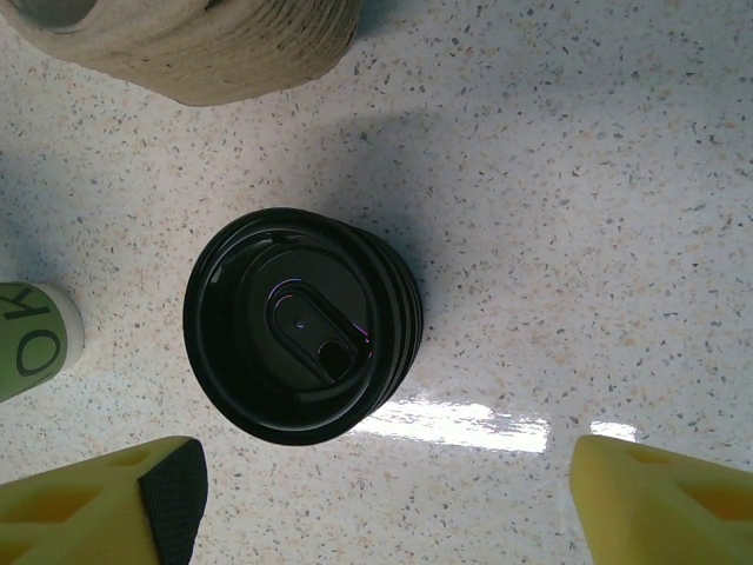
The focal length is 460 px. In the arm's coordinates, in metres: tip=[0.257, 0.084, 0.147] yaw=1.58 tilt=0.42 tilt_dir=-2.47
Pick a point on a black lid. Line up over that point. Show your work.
Black lid: at (304, 318)
Where the gripper would land: (459, 321)
Error right in the image ≈ -0.058 m
Error up in the image ≈ 0.010 m
Image right, in the arm's axes = (cos(yaw), sin(yaw)) = (cos(1.58), sin(1.58)) = (-0.009, 1.000)
Image up, in the arm's axes = (-sin(yaw), cos(yaw)) = (-1.000, -0.009)
Move = error right × image right + error up × image up = -0.058 × (-0.009, 1.000) + 0.010 × (-1.000, -0.009) = (-0.009, -0.058) m
New position = tip + move = (0.257, 0.084) + (-0.009, -0.058) = (0.248, 0.026) m
Distance to move = √((-0.009)² + (-0.058)²) = 0.059 m
Already lined up (within 0.02 m)? 0.059 ≥ 0.02, so no
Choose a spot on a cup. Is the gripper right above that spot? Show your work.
Cup: at (40, 320)
Where the gripper would land: (459, 321)
Error right in the image ≈ -0.242 m
Error up in the image ≈ -0.005 m
Image right, in the arm's axes = (cos(yaw), sin(yaw)) = (cos(1.58), sin(1.58)) = (-0.009, 1.000)
Image up, in the arm's axes = (-sin(yaw), cos(yaw)) = (-1.000, -0.009)
Move = error right × image right + error up × image up = -0.242 × (-0.009, 1.000) + (-0.005) × (-1.000, -0.009) = (0.007, -0.242) m
New position = tip + move = (0.257, 0.084) + (0.007, -0.242) = (0.264, -0.158) m
Distance to move = √(0.007² + (-0.242)²) = 0.242 m
Lined up (within 0.02 m)? 0.242 ≥ 0.02, so no
